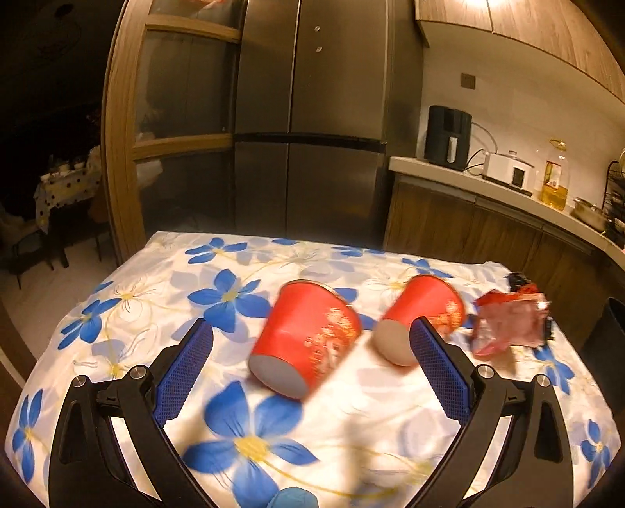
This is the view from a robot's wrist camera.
**Camera-to-floral tablecloth @ (x=116, y=312) range in cm? A rough figure will do. Write numbers in words.**
Twenty centimetres.

**Where along the depth axis is the spot at pixel (x=438, y=272), counting from the camera in cm? A rough figure will do. Write numbers in words.**
Thirty-eight centimetres.

**How far away does the spot at pixel (x=277, y=375) sit from the point where this was shot in cm? A rough figure will do. Write numbers in words.**
Fifteen centimetres.

